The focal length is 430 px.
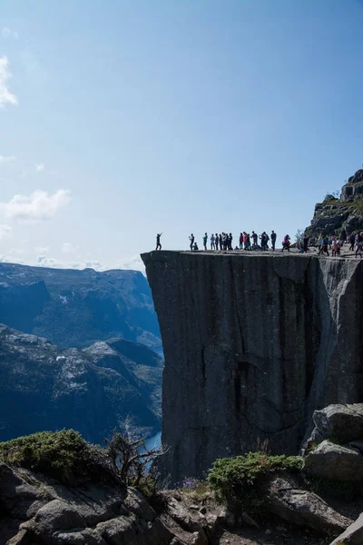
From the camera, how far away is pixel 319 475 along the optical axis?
47.0ft

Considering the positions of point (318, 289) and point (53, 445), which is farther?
point (318, 289)

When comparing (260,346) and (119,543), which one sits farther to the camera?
(260,346)

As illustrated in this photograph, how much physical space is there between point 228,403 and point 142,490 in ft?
56.9

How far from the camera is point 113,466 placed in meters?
12.9

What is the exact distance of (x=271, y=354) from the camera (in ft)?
90.0

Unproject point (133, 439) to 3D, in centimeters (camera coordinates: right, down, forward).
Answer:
(-155, 542, 1412)

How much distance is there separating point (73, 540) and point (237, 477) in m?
6.26

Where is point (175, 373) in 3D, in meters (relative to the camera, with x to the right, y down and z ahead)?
(-0.44, 7.52, 32.28)

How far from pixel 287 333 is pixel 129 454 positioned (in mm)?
16388

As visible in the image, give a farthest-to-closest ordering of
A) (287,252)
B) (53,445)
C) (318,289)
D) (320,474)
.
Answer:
(287,252)
(318,289)
(320,474)
(53,445)

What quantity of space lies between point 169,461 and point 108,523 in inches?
918

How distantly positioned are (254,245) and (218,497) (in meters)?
27.3

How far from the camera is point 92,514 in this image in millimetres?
10625

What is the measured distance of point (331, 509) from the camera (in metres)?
13.3

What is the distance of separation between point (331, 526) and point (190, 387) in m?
19.2

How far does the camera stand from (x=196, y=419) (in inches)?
1220

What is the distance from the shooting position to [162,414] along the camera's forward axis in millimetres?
33312

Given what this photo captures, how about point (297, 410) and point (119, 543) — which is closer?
point (119, 543)

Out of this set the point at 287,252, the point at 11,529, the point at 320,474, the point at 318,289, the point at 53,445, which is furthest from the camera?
the point at 287,252

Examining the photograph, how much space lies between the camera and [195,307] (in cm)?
3111

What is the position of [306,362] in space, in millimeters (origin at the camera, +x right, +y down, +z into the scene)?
(7644, 5532, 26594)

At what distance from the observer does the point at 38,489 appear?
35.3 feet
